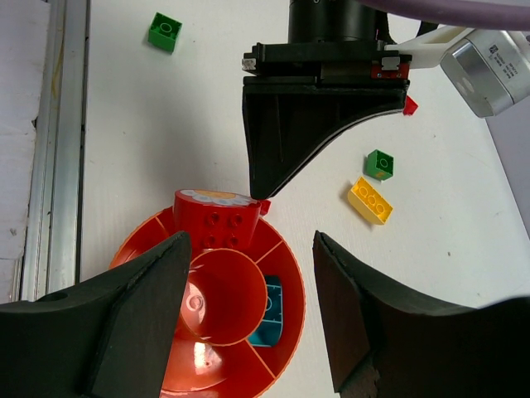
Q1. A list of the two items meant to run from right to left was accidentally written left to right. Which item heads that mistaken list, the yellow brick at (367, 201) or the green brick at (164, 29)?
1. the green brick 2. the yellow brick
A1. 1. the green brick

Q2. A curtain is lowered over the photo from its top edge. Which of the yellow brick at (367, 201) or the green brick at (164, 29) gets covered first?
1. the green brick 2. the yellow brick
A2. 1. the green brick

Q3. A crop window is centered on the green brick at (164, 29). To re-center it on the yellow brick at (367, 201), which way should it slide, right or left?
1. left 2. right
A3. 2. right

Q4. Reading the image from its top edge downward, does the yellow brick at (367, 201) come after the green brick at (164, 29)?
1. no 2. yes
A4. 2. yes

